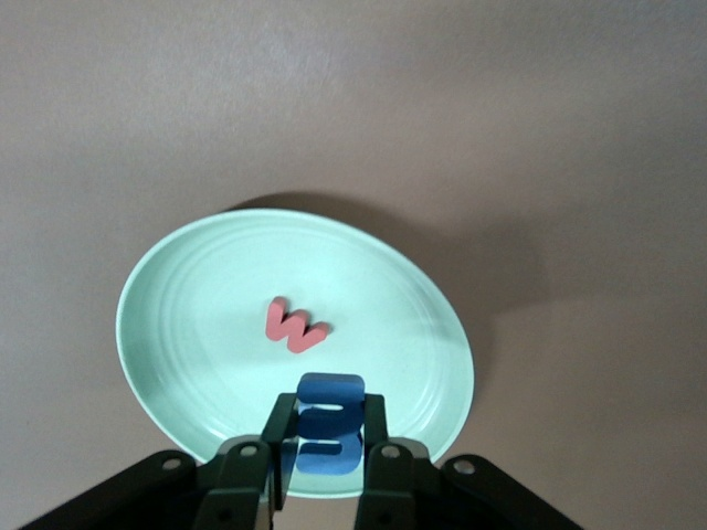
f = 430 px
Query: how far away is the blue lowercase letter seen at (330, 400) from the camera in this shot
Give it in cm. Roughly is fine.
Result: 15 cm, roughly.
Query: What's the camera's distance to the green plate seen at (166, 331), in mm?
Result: About 258 mm from the camera.
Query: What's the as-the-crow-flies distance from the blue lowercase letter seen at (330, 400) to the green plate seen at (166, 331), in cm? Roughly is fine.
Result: I get 15 cm.
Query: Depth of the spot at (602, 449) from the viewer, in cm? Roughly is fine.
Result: The camera is 27 cm from the spot at (602, 449).
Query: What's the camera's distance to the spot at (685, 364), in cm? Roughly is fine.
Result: The depth is 23 cm.
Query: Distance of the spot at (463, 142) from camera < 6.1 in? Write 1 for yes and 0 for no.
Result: 0
